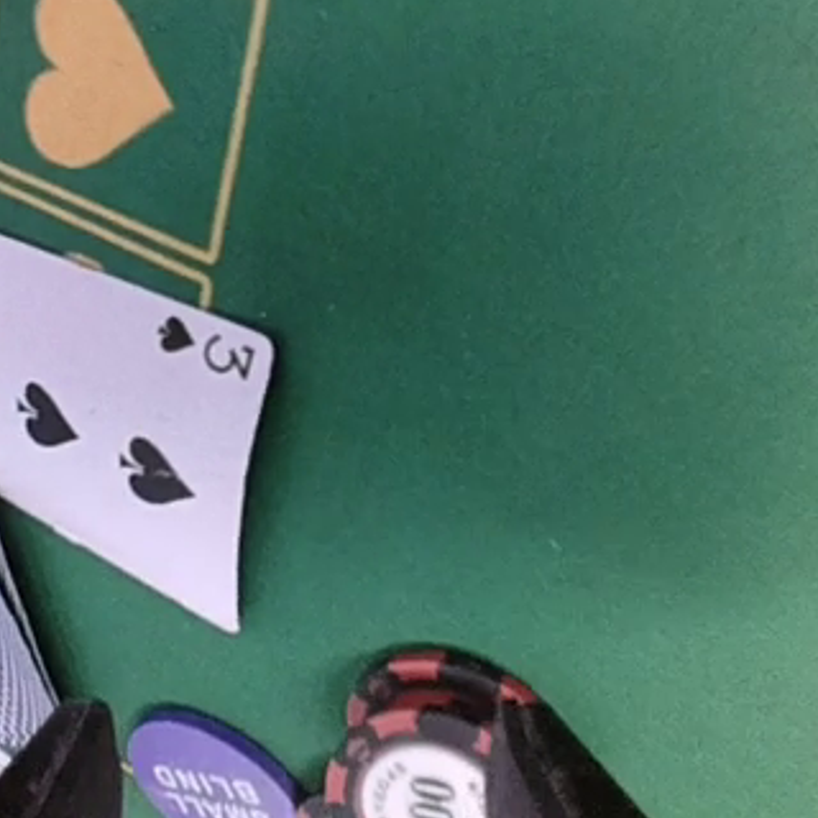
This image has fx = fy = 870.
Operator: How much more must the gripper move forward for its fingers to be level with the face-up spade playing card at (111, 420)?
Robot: 61 millimetres.
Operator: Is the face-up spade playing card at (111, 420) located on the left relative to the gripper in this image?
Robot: Yes.
